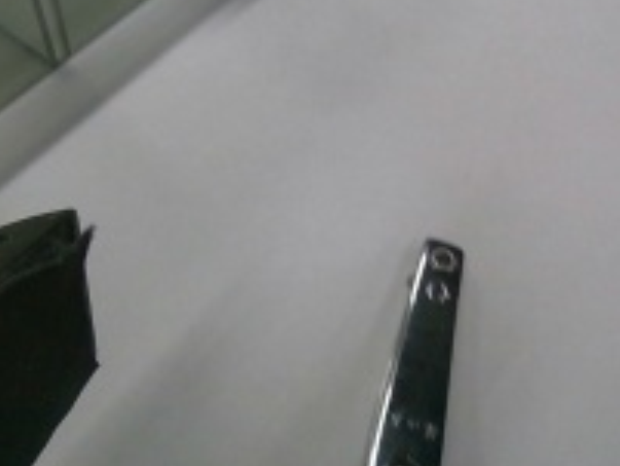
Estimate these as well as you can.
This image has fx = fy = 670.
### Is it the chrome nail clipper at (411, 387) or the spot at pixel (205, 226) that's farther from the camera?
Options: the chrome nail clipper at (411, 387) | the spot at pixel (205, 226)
the spot at pixel (205, 226)

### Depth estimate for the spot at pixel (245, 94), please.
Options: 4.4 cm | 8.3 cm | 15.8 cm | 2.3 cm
15.8 cm

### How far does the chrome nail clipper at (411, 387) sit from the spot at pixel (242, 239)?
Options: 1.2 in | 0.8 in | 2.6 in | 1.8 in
1.8 in

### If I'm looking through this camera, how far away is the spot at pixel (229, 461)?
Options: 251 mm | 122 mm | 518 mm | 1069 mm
122 mm

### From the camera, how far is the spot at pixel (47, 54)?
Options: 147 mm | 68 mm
147 mm

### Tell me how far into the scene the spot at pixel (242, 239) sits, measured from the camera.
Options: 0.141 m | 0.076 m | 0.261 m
0.141 m

